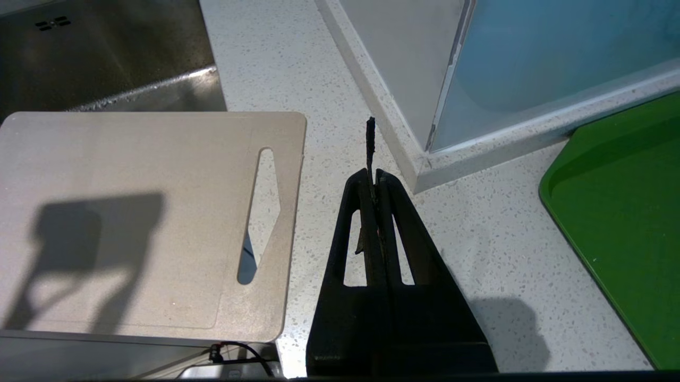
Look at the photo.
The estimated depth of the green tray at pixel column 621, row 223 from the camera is 37.8 centimetres.
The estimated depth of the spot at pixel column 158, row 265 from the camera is 36.1 centimetres.
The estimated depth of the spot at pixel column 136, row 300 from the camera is 34.2 centimetres.
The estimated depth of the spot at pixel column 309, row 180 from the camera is 41.1 centimetres.
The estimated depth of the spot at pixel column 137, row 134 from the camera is 44.0 centimetres.
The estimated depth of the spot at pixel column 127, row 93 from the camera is 76.8 centimetres.
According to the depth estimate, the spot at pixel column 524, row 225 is 38.2 centimetres from the camera.
